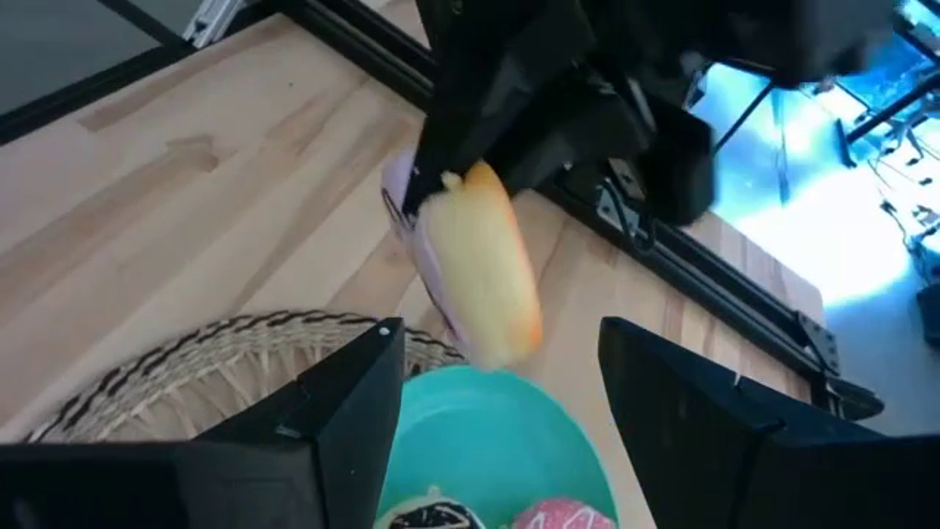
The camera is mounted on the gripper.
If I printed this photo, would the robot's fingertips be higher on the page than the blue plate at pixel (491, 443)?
yes

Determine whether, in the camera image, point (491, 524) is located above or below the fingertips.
below

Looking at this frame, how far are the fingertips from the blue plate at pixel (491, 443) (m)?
0.265 m

